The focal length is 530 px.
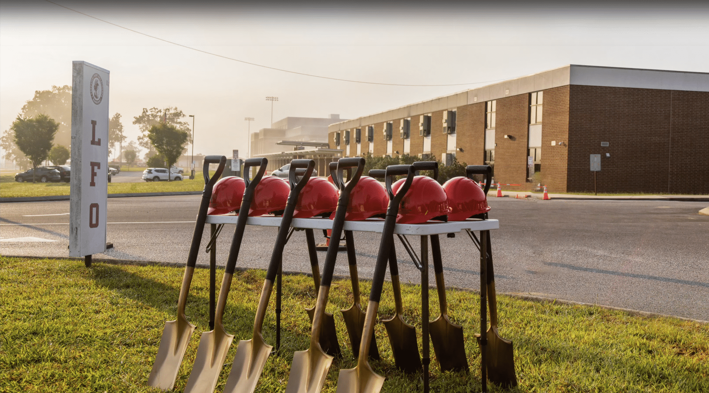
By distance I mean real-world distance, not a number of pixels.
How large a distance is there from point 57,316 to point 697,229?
13.0 metres

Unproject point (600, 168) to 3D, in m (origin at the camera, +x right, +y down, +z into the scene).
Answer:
(13.75, -1.57, 29.67)

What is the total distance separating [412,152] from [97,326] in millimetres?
44886

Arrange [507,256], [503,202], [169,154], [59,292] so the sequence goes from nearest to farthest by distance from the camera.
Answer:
1. [59,292]
2. [507,256]
3. [503,202]
4. [169,154]

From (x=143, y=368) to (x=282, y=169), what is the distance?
133 feet

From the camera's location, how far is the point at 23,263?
655 cm

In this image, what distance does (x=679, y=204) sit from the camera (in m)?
21.4

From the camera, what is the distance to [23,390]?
118 inches

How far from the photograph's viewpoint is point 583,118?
1180 inches

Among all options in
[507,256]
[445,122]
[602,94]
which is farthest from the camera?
[445,122]

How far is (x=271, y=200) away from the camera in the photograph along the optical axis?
3334mm

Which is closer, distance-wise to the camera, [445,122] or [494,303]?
[494,303]

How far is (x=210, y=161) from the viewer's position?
356 cm

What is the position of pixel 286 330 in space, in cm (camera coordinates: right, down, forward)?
(-53, 104, 414)

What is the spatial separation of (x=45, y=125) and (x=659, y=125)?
4794cm

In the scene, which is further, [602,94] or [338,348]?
[602,94]

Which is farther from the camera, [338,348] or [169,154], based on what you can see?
[169,154]

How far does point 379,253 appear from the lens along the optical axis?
257cm

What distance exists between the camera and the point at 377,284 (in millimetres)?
2604

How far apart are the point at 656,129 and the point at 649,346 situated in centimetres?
3130

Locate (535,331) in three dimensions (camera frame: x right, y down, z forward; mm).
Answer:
(1423, 1062, 4172)

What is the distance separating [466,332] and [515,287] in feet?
7.44

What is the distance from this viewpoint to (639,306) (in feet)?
17.5
